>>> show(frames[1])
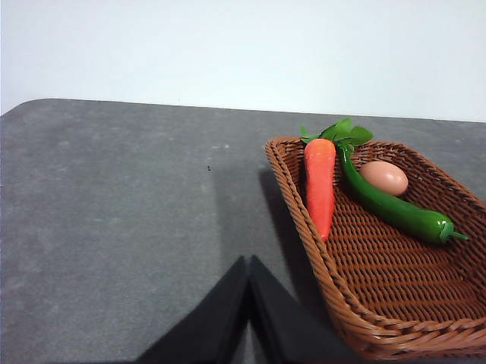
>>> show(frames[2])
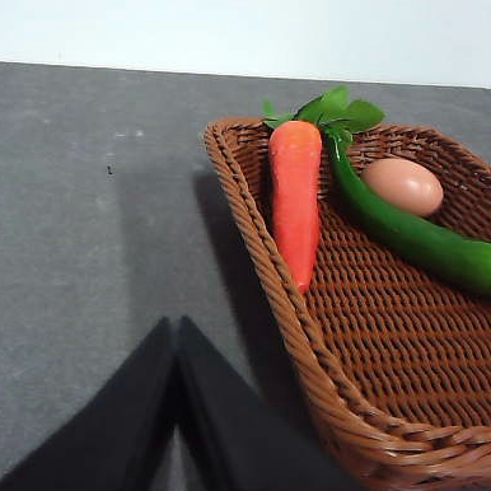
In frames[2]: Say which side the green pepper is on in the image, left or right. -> right
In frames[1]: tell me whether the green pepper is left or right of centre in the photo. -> right
